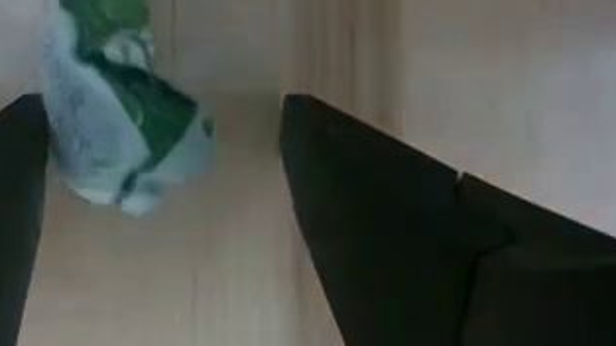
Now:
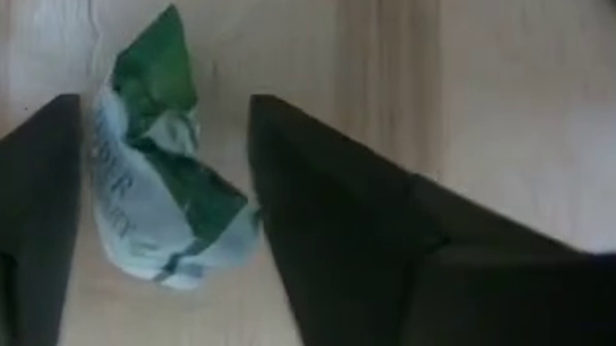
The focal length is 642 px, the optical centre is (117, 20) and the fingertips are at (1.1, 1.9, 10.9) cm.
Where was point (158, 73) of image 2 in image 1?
out of view
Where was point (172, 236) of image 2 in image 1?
[126, 152]
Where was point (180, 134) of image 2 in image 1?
[132, 52]
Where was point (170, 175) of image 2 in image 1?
[122, 89]
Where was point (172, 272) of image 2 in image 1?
[129, 192]
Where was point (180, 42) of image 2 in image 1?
out of view
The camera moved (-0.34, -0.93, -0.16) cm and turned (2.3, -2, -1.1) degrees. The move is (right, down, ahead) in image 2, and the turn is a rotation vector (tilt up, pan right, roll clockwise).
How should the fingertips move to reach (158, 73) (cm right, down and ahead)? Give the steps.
Same point in image 1: out of view, so can't triangulate
Estimated depth: about 9.6 cm
Right of the camera = (x - centre x) * depth / focal length = (158 - 117) * 9.6 / 642 = 0.6 cm
Down from the camera = (y - centre y) * depth / focal length = (73 - 20) * 9.6 / 642 = 0.8 cm
Offset = (right, down, depth) - fingertips = (0.6, 0.8, 9.6) - (1.1, 1.9, 10.9) = (-0.5, -1.1, -1.3) cm
If I closed now, would that point be between the fingertips? maybe
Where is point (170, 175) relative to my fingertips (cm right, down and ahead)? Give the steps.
Same point in image 1: (122, 89)
Lens distortion: small
Corrected for the turn = (122, 89) rotated by (-2.3, 2, 1.1) degrees = (143, 116)
Shift in y = 116 - 175 = -59 px
Pixels from centre = 116 - 20 = 96 px
Depth = (focal length * move down - pixels from centre * move ahead) / shift = (642 * (-0.93) - 96 * (-0.16)) / (-59) = (-597.06 - (-15.36)) / (-59) = -581.7 / (-59) = 9.9 cm
Right of the camera = (x - centre x) * depth / focal length = (170 - 117) * 9.9 / 642 = 0.8 cm
Down from the camera = (y - centre y) * depth / focal length = (175 - 20) * 9.9 / 642 = 2.4 cm
Offset = (right, down, depth) - fingertips = (0.8, 2.4, 9.9) - (1.1, 1.9, 10.9) = (-0.3, 0.5, -1.0) cm
If I closed now, would that point be between the fingertips? yes
